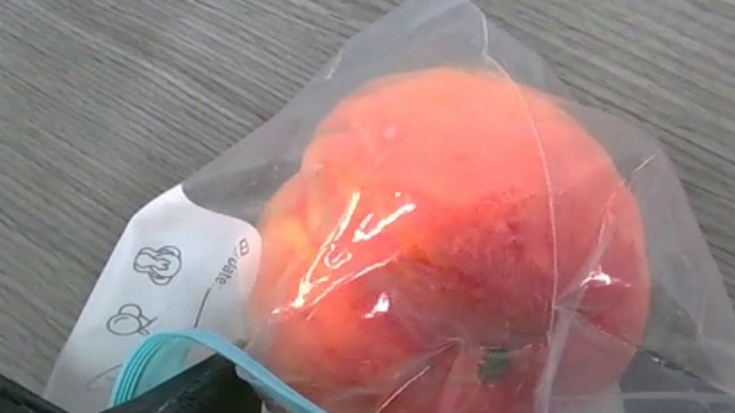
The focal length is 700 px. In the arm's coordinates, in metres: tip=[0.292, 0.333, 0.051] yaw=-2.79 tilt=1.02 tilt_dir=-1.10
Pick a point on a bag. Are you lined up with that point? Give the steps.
Bag: at (449, 262)
Spot straight below the gripper: (441, 367)
Error right in the picture ≈ 0.010 m
Error up in the picture ≈ 0.016 m
Picture right, in the arm's axes = (cos(yaw), sin(yaw)) = (cos(-2.79), sin(-2.79)) = (-0.939, -0.344)
Picture up, in the arm's axes = (-sin(yaw), cos(yaw)) = (0.344, -0.939)
Move = error right * picture right + error up * picture up = 0.010 * (-0.939, -0.344) + 0.016 * (0.344, -0.939) = (-0.004, -0.018) m
Goal = tip + move = (0.292, 0.333) + (-0.004, -0.018) = (0.288, 0.315) m
Length of the move = sqrt((-0.004)^2 + (-0.018)^2) = 0.018 m
Lined up (within 0.02 m)? 0.018 < 0.02, so yes
